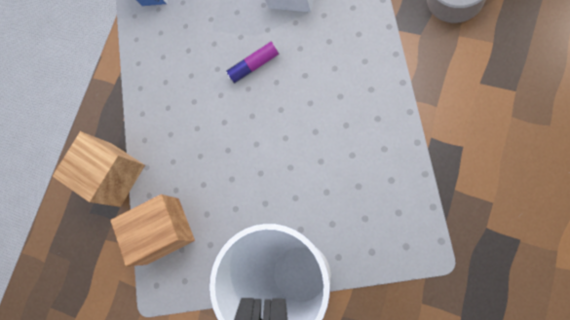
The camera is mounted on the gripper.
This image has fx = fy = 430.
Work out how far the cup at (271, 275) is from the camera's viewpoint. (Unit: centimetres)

34.5 cm

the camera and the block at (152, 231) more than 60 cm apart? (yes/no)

no

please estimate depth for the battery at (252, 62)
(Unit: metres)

0.384 m

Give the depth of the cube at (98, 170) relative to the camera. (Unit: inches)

14.1 in

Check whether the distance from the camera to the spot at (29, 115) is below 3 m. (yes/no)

yes

